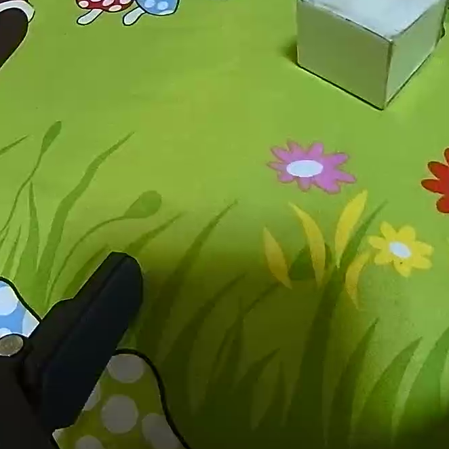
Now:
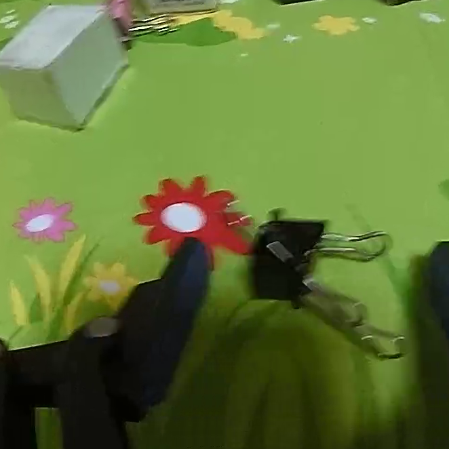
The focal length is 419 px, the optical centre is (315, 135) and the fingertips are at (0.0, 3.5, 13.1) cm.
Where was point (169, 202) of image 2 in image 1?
out of view
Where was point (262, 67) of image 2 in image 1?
out of view
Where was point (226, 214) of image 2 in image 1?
out of view
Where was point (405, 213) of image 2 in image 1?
out of view
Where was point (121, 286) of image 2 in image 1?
[412, 251]
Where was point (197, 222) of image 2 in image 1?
out of view
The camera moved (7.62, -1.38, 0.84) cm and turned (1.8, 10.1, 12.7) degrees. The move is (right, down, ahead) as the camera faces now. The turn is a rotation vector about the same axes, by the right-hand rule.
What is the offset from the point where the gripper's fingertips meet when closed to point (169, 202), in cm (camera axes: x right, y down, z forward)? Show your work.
Same point in image 1: out of view, so can't triangulate
Depth by eye ≈ 13.6 cm
Right of the camera ≈ -5.0 cm
Down from the camera ≈ 2.3 cm
From the fingertips = (right, down, depth) − fingertips = (-5.0, 2.3, 13.6) − (0.0, 3.5, 13.1) = (-5.0, -1.2, 0.5) cm
Would the fingertips close on that exact spot? maybe
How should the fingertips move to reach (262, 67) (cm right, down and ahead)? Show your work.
Same point in image 1: out of view, so can't triangulate
Depth by eye ≈ 18.3 cm
Right of the camera = (x − centre x) × depth / focal length = (262 − 315) × 18.3 / 419 = -2.3 cm
Down from the camera = (y − centre y) × depth / focal length = (67 − 135) × 18.3 / 419 = -3.0 cm
From the fingertips = (right, down, depth) − fingertips = (-2.3, -3.0, 18.3) − (0.0, 3.5, 13.1) = (-2.3, -6.5, 5.2) cm
Would the fingertips close on that exact spot? no
